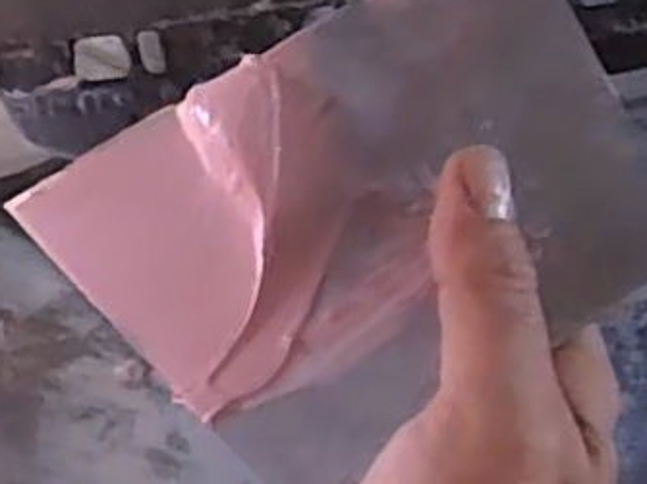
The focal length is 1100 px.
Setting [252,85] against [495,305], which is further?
[252,85]

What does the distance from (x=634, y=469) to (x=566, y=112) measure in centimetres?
72.8

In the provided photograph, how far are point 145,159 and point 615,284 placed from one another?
11.5 cm

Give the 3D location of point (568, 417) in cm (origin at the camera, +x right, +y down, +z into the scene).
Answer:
(5.3, 3.8, 23.4)

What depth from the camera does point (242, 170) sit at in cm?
25.8

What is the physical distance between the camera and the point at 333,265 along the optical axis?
0.852 feet

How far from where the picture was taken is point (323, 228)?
10.31 inches

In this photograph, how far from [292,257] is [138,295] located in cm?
3.7

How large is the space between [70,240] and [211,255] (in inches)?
1.29

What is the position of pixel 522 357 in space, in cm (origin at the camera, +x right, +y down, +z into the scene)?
(4.2, 2.5, 23.2)

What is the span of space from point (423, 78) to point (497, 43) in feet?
0.07

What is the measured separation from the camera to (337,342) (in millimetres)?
254

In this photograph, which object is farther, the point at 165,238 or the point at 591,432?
the point at 165,238

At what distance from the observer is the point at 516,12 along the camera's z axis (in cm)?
27.7

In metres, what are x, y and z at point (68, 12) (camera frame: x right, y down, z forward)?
(-0.107, -0.097, 0.467)

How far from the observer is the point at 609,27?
0.53 metres

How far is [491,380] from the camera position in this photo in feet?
0.75

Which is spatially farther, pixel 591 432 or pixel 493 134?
pixel 493 134

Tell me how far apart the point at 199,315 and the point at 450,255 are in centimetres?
6.0

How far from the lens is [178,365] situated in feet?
0.83

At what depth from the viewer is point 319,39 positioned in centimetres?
27.4
